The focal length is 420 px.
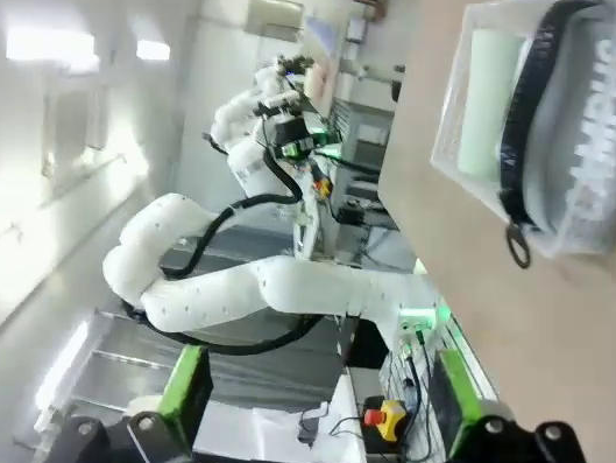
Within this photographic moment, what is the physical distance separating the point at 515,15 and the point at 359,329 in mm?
2117

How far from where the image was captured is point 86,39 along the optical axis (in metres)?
2.584

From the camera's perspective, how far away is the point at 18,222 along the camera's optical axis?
2.119 meters

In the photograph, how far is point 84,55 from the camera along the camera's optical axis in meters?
2.605

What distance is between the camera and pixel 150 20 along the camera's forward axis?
369.3cm

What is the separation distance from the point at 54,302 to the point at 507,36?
3108 millimetres

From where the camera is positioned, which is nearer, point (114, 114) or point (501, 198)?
point (501, 198)

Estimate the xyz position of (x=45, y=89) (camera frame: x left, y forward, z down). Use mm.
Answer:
(1656, 2208, -901)

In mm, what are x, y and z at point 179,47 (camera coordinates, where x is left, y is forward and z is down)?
(1607, 4810, -2325)

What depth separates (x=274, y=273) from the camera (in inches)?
32.21

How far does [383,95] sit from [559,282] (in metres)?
3.686

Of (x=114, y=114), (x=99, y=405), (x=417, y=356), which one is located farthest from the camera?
(x=114, y=114)

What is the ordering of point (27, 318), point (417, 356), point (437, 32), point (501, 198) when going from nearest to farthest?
point (501, 198), point (437, 32), point (417, 356), point (27, 318)

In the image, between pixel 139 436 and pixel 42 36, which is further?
pixel 42 36

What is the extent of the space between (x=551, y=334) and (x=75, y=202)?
10.585 feet

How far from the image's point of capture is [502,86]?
1.454ft

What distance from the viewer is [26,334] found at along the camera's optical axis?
89.00 inches

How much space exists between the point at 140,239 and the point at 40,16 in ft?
6.917

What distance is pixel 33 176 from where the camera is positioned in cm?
224.1

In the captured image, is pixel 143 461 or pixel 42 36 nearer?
pixel 143 461

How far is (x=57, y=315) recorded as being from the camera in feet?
8.775

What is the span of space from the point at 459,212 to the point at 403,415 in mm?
528

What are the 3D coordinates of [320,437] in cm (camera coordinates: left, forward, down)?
(-4.0, 112.3, 59.7)
